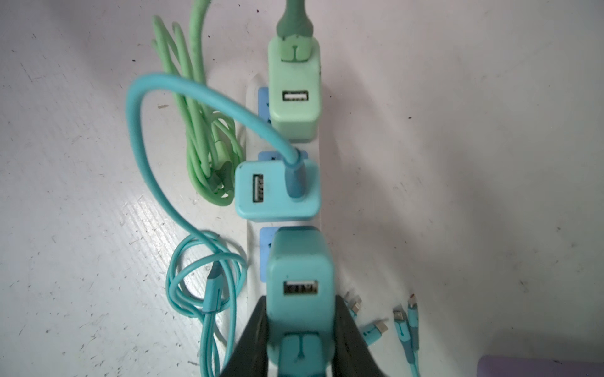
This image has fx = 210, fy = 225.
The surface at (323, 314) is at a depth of 7.7 centimetres.
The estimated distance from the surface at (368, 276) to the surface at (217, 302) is 11.7 centimetres.
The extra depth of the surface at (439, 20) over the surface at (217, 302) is 3.9 centimetres.
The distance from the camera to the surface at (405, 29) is 18.6 centimetres.
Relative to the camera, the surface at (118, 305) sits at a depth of 15.9 centimetres.
